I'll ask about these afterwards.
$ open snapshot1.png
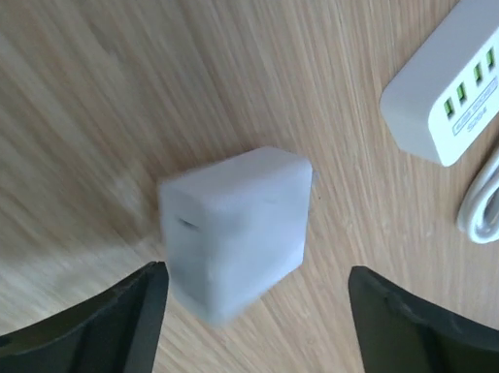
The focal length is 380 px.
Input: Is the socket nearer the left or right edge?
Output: Right
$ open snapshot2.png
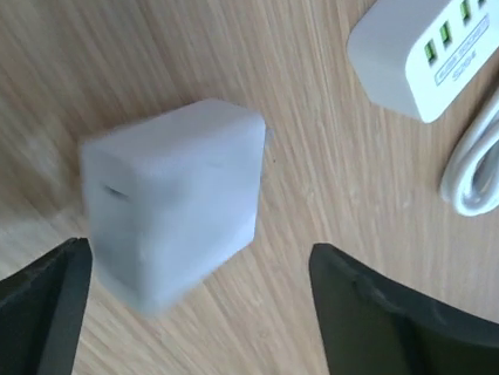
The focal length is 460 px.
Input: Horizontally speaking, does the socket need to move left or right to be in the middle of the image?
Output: Left
